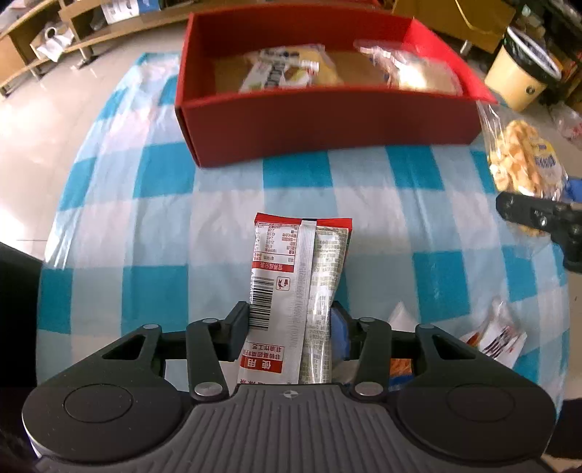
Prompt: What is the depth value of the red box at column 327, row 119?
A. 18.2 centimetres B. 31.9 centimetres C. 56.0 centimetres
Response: A.

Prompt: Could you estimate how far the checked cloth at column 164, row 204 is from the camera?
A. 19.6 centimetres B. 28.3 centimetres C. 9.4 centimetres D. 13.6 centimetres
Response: A.

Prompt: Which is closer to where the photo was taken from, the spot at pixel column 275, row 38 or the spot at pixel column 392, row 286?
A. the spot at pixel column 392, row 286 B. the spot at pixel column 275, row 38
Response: A.

